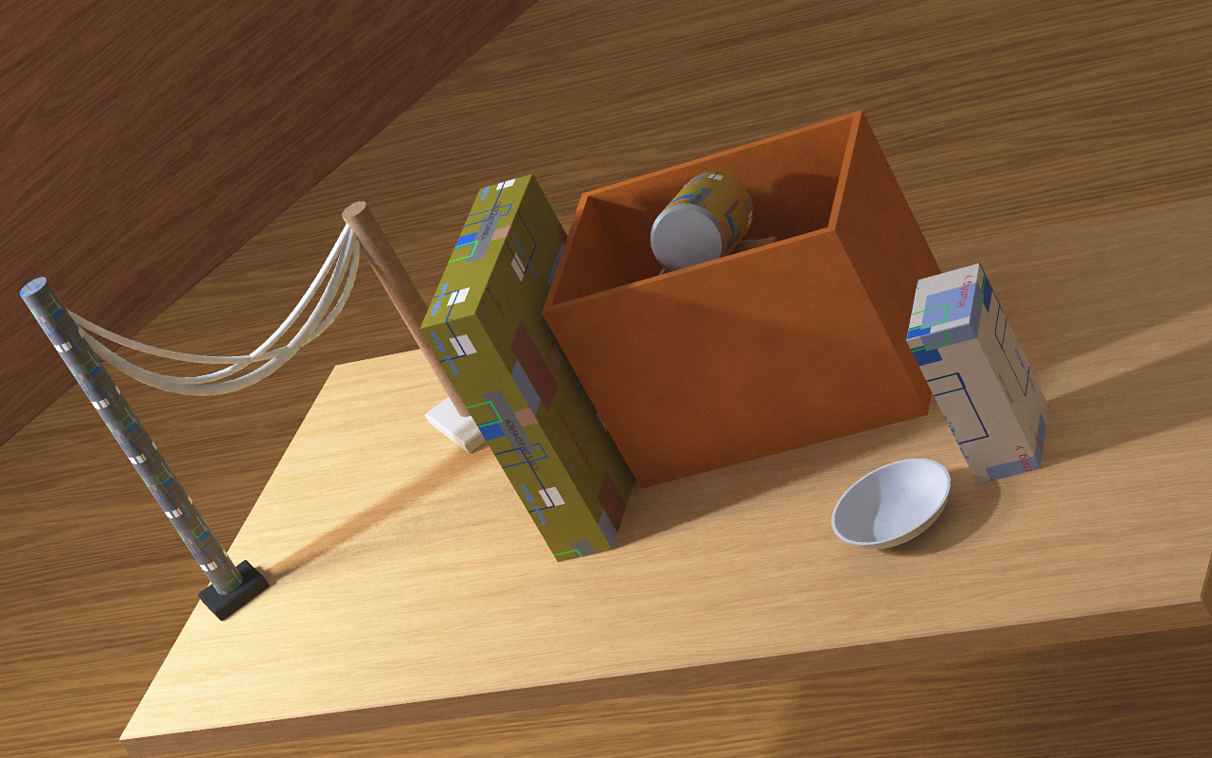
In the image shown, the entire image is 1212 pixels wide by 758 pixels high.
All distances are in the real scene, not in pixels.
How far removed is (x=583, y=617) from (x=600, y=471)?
15.8cm

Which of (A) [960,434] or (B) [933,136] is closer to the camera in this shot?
(A) [960,434]

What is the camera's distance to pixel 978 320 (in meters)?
2.887

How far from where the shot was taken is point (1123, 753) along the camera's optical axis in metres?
3.627

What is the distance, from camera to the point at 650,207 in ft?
10.641

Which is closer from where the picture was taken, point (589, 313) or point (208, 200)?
point (589, 313)

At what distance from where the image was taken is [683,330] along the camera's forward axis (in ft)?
10.121

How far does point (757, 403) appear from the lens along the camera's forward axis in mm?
3121

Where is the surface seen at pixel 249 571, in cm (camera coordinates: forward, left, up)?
(338.7, 36.3, -19.6)

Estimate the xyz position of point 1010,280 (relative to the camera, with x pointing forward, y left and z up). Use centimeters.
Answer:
(321.1, -39.1, 9.5)

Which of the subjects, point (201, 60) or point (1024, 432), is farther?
point (201, 60)

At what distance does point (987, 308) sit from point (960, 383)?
72 millimetres

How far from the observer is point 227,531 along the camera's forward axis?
4.892m

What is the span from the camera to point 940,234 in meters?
4.659

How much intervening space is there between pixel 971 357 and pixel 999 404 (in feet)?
0.180

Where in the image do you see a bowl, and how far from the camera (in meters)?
(892, 504), 2.996 meters

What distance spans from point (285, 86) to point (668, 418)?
8.555 ft

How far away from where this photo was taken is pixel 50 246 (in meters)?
5.431
